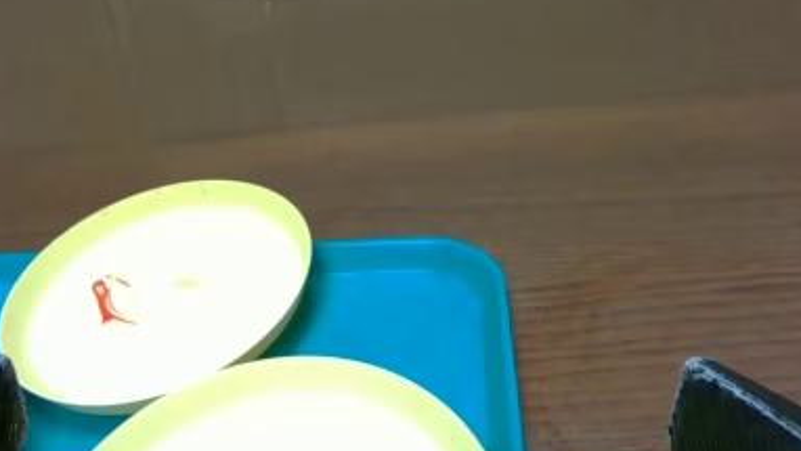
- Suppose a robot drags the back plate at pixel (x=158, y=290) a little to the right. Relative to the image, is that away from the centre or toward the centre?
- Toward the centre.
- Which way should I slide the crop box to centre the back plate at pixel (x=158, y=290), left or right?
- Left.
